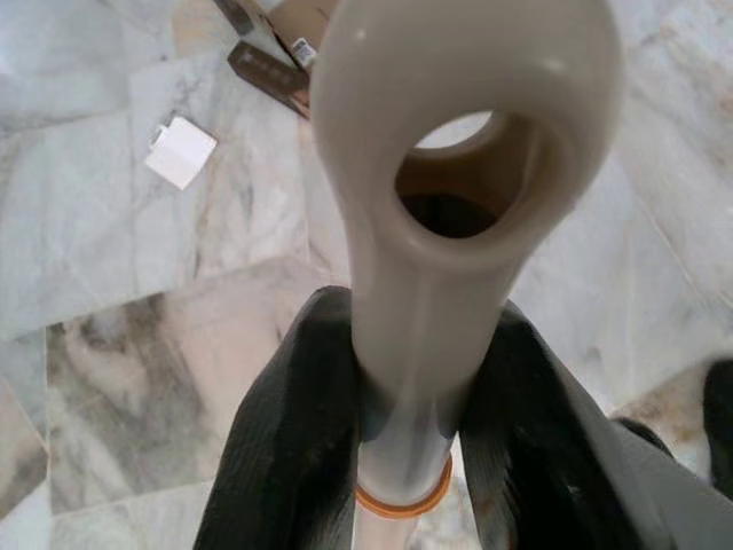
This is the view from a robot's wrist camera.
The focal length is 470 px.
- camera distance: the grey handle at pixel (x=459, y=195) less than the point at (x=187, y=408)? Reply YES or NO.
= YES
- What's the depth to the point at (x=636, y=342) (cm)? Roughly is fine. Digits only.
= 64
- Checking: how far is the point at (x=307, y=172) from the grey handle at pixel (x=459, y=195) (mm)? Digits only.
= 709
